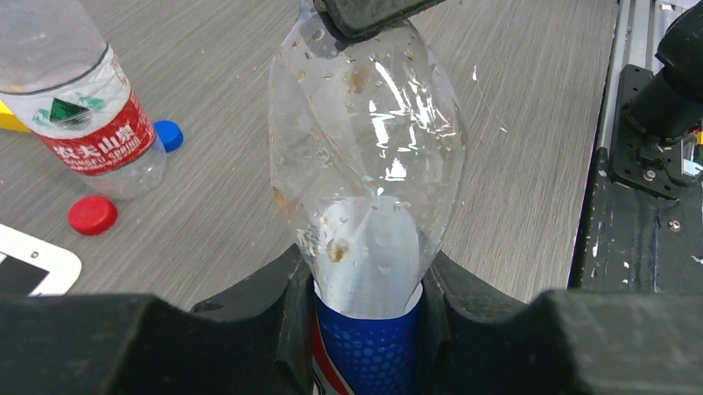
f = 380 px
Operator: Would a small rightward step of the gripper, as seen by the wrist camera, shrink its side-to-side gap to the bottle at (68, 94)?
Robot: No.
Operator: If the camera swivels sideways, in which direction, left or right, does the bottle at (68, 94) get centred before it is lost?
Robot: Left.
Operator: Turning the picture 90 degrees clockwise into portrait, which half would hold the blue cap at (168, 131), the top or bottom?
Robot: Top.
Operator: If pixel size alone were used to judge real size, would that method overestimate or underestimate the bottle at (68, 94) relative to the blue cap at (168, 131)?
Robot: Overestimate.
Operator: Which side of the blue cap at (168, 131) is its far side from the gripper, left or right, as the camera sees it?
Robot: Left.
